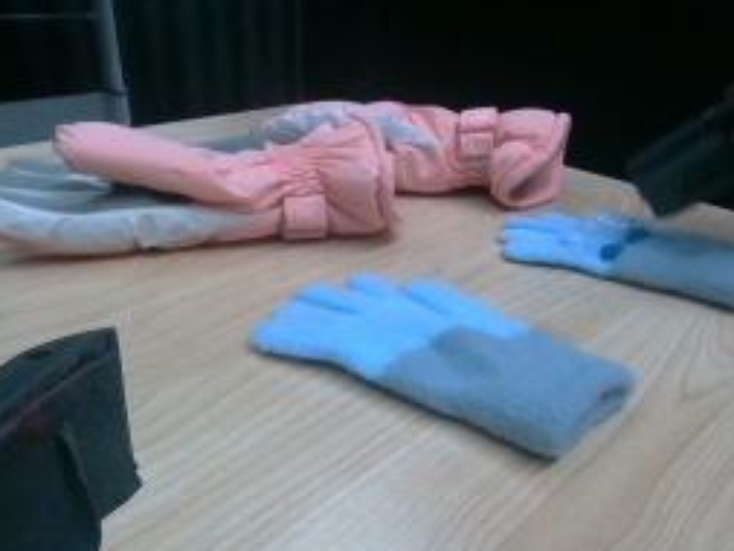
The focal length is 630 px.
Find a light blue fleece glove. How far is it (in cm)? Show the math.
Pixel: (416, 337)
Opposite edges: (295, 294), (610, 413)
Span in pixels = sqrt((610 - 295)^2 + (413 - 294)^2) = 337 px
True span ≈ 13.1 cm
Distance from the camera = focal length * true span / span in pixels = 630 * 13.1 / 337 = 24.5 cm
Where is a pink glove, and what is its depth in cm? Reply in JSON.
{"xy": [311, 189], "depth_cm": 31.7}
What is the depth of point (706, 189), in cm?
29.4
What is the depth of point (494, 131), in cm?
38.8
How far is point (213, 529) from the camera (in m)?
0.168
